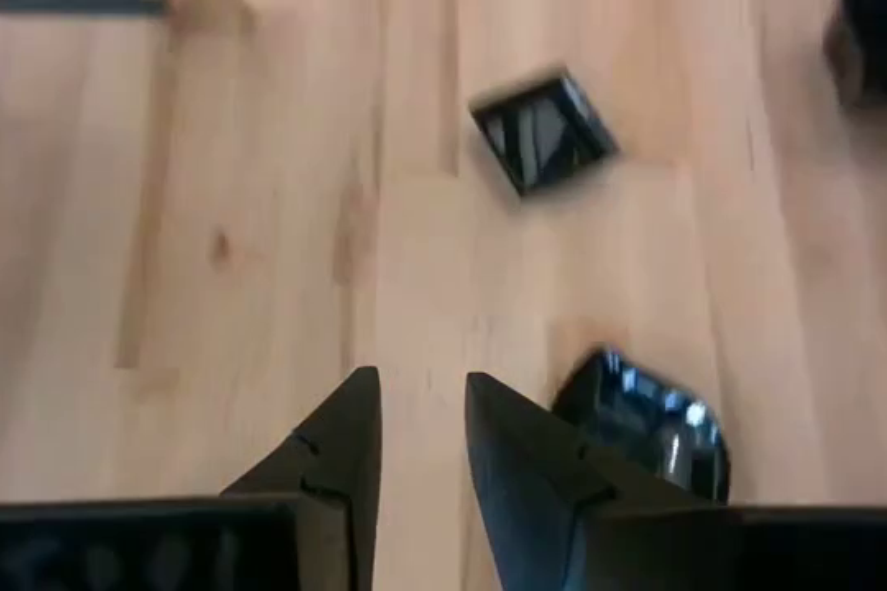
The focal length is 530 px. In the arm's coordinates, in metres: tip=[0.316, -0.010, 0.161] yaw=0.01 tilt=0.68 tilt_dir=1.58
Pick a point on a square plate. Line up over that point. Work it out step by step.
Square plate: pixel (544, 132)
Going straight down, the gripper lands at: (403, 446)
Error right in the image ≈ 0.079 m
Error up in the image ≈ 0.163 m
Image right, in the arm's axes = (cos(yaw), sin(yaw)) = (cos(0.01), sin(0.01)) = (1.000, 0.010)
Image up, in the arm's axes = (-sin(yaw), cos(yaw)) = (-0.010, 1.000)
Move = error right × image right + error up × image up = 0.079 × (1.000, 0.010) + 0.163 × (-0.010, 1.000) = (0.077, 0.164) m
New position = tip + move = (0.316, -0.010) + (0.077, 0.164) = (0.393, 0.154) m
Distance to move = √(0.077² + 0.164²) = 0.181 m
Lined up already (within 0.02 m)? 0.181 ≥ 0.02, so no
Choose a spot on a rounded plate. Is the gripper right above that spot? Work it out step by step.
Rounded plate: pixel (639, 430)
Going straight down, the gripper lands at: (403, 446)
Error right in the image ≈ 0.106 m
Error up in the image ≈ 0.005 m
Image right, in the arm's axes = (cos(yaw), sin(yaw)) = (cos(0.01), sin(0.01)) = (1.000, 0.010)
Image up, in the arm's axes = (-sin(yaw), cos(yaw)) = (-0.010, 1.000)
Move = error right × image right + error up × image up = 0.106 × (1.000, 0.010) + 0.005 × (-0.010, 1.000) = (0.106, 0.006) m
New position = tip + move = (0.316, -0.010) + (0.106, 0.006) = (0.422, -0.004) m
Distance to move = √(0.106² + 0.006²) = 0.106 m
Lined up (within 0.02 m)? 0.106 ≥ 0.02, so no
